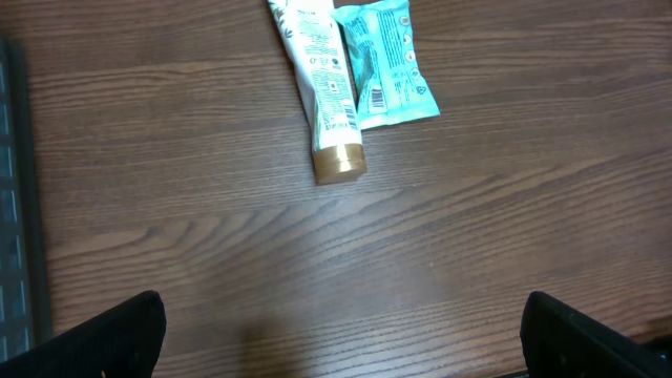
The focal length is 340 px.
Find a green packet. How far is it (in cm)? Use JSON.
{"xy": [397, 101], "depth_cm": 34.0}
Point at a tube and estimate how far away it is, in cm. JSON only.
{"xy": [307, 24], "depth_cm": 33.0}
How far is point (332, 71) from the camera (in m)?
0.322
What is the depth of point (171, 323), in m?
0.321
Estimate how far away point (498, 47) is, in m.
0.384
